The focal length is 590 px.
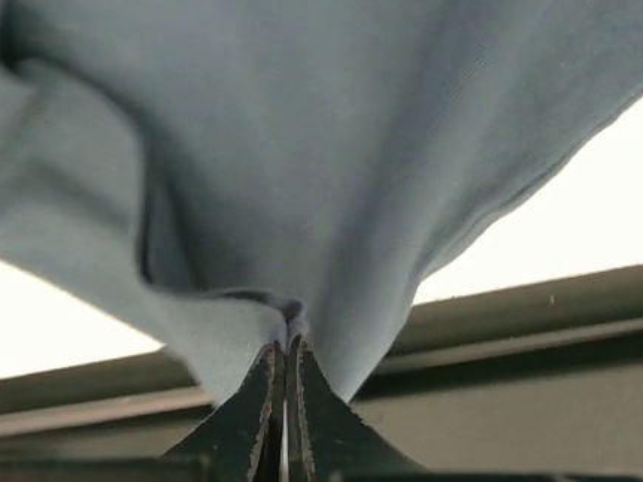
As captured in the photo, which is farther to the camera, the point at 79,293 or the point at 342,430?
the point at 79,293

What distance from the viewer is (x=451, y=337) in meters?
0.187

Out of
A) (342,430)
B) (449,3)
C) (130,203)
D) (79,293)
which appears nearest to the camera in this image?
(342,430)

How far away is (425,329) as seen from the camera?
0.186 metres

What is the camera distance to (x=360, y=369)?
18.4cm

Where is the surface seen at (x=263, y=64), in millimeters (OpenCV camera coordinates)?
(-15, -44, 151)

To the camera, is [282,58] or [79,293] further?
[79,293]

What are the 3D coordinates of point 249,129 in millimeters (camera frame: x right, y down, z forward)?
(-19, -30, 160)

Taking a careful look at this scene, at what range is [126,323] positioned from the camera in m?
0.193

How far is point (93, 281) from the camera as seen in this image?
184 millimetres

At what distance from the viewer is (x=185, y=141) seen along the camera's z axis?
0.532ft

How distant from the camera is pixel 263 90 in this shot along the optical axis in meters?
0.154

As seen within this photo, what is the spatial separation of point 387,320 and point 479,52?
0.077 m

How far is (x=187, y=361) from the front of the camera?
0.195 metres

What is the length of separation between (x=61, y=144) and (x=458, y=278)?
0.391ft

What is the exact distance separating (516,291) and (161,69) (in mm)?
119

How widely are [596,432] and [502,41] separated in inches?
5.26
